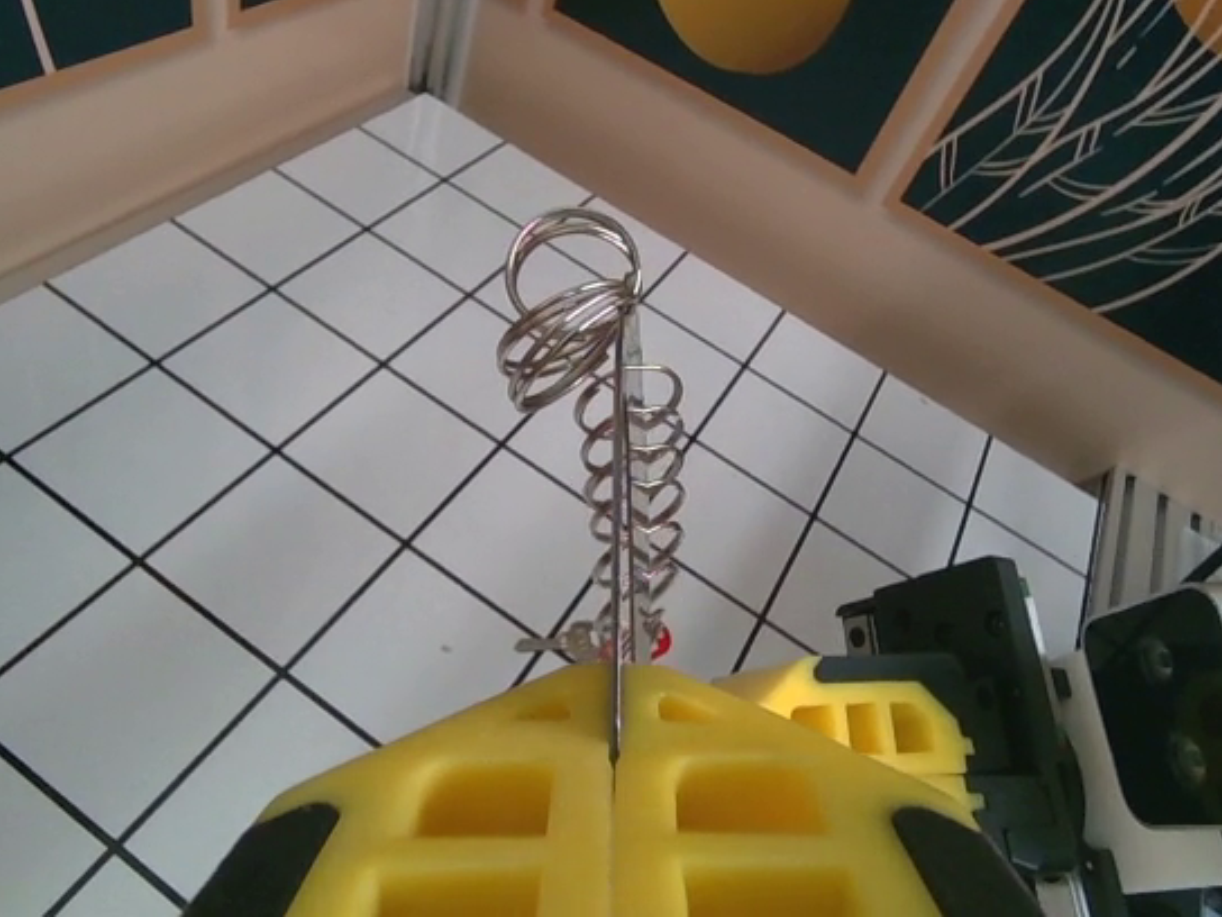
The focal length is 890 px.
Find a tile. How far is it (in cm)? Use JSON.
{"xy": [149, 455], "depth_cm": 51.2}
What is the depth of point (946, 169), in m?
0.705
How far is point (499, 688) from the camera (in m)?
0.479
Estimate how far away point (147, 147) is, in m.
0.637
